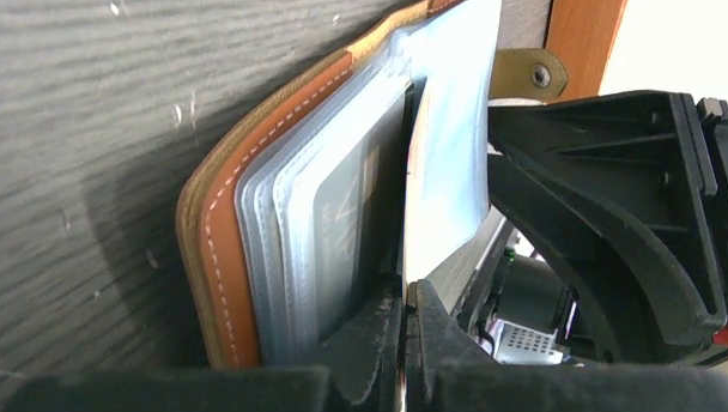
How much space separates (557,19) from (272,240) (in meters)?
0.371

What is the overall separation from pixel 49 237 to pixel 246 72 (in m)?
0.040

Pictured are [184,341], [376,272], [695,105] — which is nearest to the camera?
[184,341]

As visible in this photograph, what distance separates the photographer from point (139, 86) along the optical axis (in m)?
0.070

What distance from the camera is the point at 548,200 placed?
237mm

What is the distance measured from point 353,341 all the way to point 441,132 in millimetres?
85

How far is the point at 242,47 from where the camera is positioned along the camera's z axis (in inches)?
3.40

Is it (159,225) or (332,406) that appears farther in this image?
(159,225)

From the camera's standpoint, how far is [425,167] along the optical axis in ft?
0.497

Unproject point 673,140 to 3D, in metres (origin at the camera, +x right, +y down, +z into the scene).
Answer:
(0.117, -0.025, 0.186)

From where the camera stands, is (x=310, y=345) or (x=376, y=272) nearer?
(x=310, y=345)

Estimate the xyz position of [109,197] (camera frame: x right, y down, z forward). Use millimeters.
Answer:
(-33, -1, 71)

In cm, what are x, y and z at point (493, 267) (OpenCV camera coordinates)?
(11.2, 5.3, 43.5)

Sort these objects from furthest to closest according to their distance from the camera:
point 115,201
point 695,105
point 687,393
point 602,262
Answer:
point 602,262 → point 695,105 → point 115,201 → point 687,393

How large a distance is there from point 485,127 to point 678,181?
0.074m

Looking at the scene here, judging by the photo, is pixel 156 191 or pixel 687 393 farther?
pixel 156 191

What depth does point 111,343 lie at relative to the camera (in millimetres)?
78

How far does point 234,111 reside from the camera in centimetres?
8.9

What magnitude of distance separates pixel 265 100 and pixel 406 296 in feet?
0.181

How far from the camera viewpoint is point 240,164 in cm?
8.3

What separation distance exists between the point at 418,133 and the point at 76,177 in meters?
0.092

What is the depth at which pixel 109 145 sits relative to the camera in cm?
6.9

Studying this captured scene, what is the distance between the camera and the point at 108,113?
67mm
